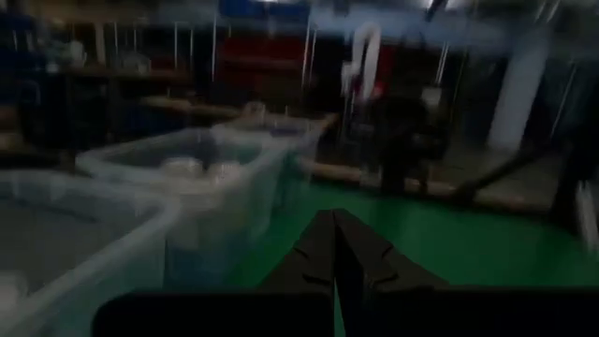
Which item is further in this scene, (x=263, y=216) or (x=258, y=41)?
(x=258, y=41)

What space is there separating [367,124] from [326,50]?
3.154 metres

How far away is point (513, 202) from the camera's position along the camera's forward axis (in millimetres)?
748

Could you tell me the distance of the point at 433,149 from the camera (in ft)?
1.838

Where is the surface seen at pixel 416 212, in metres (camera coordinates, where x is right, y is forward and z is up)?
(0.257, 0.676, -0.090)

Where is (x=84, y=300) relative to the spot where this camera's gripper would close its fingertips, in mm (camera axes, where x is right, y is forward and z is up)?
(-147, 79, -62)

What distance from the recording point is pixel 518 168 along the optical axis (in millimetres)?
663

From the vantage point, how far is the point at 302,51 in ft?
11.523

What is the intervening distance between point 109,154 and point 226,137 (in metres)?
0.204

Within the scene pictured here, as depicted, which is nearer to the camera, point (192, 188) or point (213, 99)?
point (192, 188)

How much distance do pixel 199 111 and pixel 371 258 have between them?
2.848 metres

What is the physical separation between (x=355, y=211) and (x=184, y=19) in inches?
163.63

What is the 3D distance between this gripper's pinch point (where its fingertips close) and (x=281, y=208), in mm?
501

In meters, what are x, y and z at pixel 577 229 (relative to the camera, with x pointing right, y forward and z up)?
(0.576, 0.628, -0.122)

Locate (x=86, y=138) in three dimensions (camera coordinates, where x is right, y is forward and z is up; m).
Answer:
(-2.034, 2.839, 0.316)

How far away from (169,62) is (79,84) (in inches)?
41.59

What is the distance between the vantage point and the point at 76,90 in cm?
320.9

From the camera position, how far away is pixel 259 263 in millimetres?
436

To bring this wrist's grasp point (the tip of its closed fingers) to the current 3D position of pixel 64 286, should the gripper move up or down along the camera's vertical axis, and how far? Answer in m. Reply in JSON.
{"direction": "down", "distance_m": 0.046}

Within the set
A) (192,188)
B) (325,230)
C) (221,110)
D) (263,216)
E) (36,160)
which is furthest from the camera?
(36,160)

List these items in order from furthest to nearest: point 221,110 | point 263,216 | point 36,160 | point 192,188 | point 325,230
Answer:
point 36,160, point 221,110, point 263,216, point 192,188, point 325,230

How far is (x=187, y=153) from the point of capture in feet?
1.732

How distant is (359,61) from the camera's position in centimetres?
274.3

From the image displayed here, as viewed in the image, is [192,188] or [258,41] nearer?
[192,188]

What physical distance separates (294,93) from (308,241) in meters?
3.338

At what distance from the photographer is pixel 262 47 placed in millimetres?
3568

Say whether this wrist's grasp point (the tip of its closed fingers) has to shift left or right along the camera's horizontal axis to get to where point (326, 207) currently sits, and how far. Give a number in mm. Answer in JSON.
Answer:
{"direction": "right", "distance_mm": 43}
